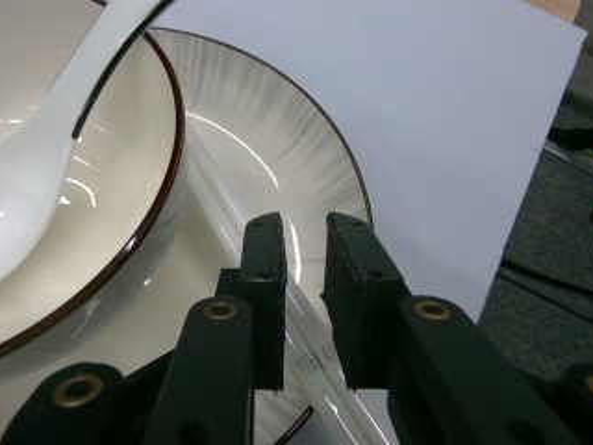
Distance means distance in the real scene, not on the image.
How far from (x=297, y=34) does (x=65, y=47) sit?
134 millimetres

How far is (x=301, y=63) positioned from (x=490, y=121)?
0.335ft

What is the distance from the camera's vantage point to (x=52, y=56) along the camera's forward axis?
0.123 m

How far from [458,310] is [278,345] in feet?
0.108

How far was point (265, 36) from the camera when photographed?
21.8cm

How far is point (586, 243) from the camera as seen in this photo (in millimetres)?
1097

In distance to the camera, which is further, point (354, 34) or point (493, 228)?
point (354, 34)

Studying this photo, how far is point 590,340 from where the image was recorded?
0.964m

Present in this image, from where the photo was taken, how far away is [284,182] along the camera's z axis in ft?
0.552

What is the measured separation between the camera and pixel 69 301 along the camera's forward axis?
0.252 feet

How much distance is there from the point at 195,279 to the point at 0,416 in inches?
2.81

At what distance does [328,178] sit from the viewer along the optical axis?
0.159m

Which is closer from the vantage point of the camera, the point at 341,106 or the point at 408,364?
the point at 408,364

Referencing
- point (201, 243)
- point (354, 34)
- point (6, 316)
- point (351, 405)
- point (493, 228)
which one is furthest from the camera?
point (354, 34)

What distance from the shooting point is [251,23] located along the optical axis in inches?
8.70

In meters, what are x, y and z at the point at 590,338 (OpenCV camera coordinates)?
(0.672, 0.266, 0.966)

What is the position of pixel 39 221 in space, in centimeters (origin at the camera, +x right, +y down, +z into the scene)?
(-7.7, 0.0, 11.5)
